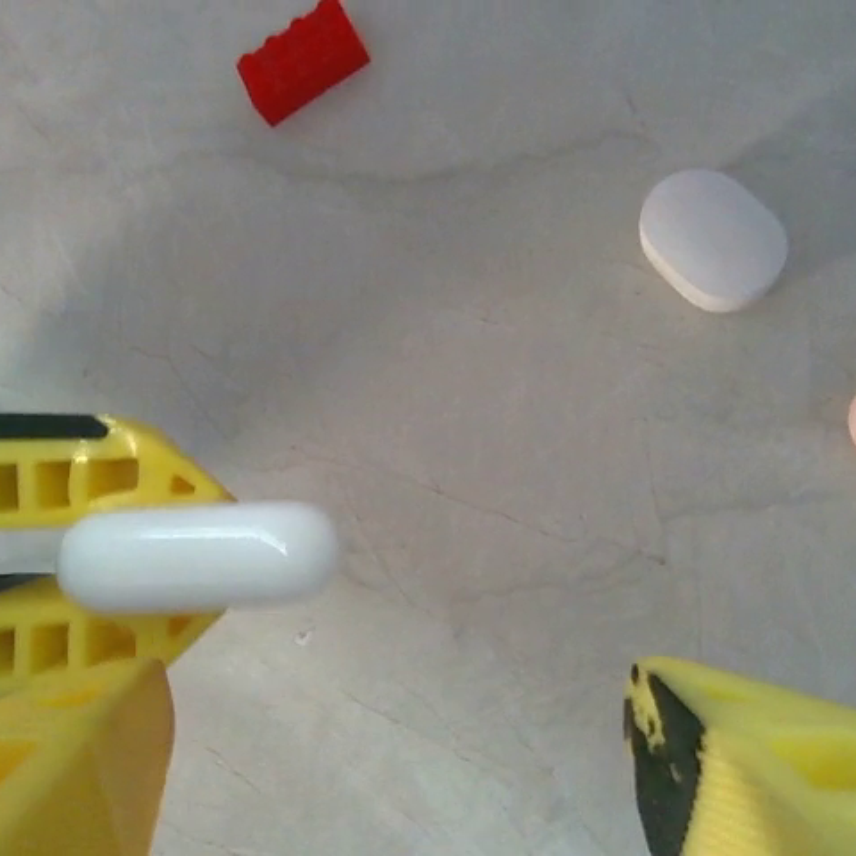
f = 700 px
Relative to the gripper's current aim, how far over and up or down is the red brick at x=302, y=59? 4.6 cm left; 8.5 cm up
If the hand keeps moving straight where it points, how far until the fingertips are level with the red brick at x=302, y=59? 33.2 cm
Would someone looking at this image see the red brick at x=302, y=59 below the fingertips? no
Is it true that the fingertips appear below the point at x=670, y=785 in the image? no
